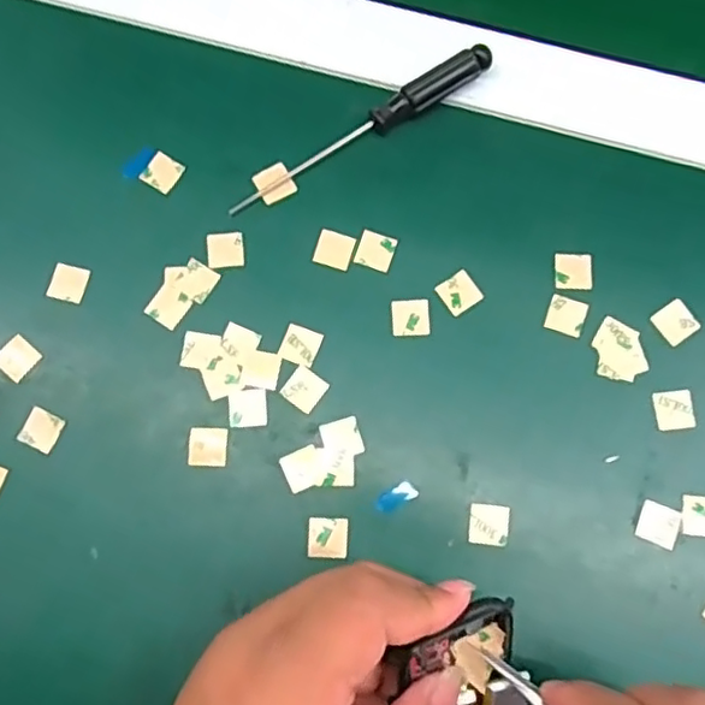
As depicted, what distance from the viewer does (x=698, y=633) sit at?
27.7 cm

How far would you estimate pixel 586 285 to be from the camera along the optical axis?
0.306m

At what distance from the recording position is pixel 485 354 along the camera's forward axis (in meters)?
0.300

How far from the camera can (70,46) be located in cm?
34.1

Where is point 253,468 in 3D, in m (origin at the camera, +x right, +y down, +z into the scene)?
(-0.041, 0.047, 0.293)

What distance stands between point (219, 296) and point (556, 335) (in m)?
0.144

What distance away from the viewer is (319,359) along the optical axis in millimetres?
302

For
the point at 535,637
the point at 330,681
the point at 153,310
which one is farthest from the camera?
the point at 153,310

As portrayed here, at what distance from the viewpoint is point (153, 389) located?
0.984 ft

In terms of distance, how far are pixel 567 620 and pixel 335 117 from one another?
233 mm

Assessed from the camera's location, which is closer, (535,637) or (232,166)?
(535,637)

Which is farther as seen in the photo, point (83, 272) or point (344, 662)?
point (83, 272)

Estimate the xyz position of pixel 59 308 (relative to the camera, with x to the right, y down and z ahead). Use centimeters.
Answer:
(-12.6, -1.9, 30.9)

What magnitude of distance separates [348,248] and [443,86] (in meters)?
0.083

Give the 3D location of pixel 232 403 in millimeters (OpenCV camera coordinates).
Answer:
(-50, 21, 298)

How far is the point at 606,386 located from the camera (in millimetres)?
297

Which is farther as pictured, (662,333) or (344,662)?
(662,333)

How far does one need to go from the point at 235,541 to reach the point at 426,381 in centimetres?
10.1

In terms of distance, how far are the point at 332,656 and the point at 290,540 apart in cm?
8.5

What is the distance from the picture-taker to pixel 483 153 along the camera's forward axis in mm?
316

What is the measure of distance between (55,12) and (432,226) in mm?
211

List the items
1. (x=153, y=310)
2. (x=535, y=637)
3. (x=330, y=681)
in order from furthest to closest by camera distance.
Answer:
(x=153, y=310) > (x=535, y=637) > (x=330, y=681)

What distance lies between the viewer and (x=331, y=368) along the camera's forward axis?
0.987ft
